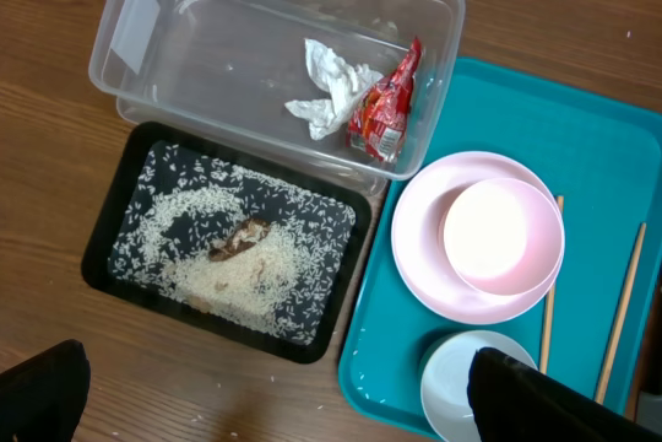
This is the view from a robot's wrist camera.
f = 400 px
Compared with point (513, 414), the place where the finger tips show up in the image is higher.
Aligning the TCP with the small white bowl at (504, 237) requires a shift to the right.
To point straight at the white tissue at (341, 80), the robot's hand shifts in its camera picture up.
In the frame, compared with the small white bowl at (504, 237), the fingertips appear lower.
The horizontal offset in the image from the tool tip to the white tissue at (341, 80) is 65 mm right.
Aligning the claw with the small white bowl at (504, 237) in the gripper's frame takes 233 mm right and 124 mm down.
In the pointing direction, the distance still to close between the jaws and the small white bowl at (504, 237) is 294 mm.
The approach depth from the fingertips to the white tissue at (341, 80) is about 385 mm.
